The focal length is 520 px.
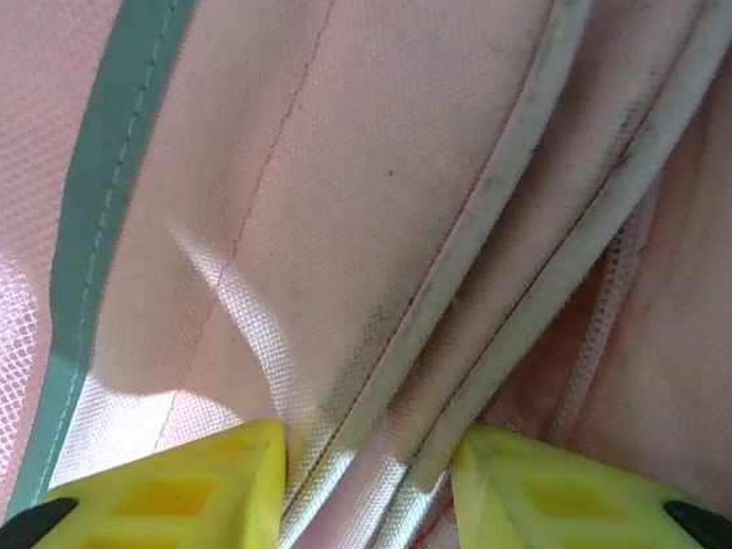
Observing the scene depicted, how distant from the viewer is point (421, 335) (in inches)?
3.10

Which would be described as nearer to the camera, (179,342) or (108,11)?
(108,11)

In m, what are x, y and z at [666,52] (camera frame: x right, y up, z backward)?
(0.038, 0.028, -0.064)

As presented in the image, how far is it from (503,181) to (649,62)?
0.023m

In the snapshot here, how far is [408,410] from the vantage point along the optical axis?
86mm

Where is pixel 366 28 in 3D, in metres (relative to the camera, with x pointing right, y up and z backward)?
(0.000, 0.033, -0.068)

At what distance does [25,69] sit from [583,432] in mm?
111

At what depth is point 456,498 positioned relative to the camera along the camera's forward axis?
0.283ft

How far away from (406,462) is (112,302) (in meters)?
0.063

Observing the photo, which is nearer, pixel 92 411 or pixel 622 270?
pixel 622 270

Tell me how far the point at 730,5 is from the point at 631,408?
58mm

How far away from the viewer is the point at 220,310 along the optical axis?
0.096m

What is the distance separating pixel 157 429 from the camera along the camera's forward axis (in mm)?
104

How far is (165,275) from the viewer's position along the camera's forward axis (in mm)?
97

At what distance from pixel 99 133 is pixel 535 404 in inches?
3.49

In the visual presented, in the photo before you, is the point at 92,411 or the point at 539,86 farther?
the point at 92,411

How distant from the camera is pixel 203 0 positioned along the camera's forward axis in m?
0.074

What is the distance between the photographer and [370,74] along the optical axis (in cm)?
6.9

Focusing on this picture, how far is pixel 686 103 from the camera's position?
0.065m

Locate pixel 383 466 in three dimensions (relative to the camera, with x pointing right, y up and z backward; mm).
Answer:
(3, -32, -88)
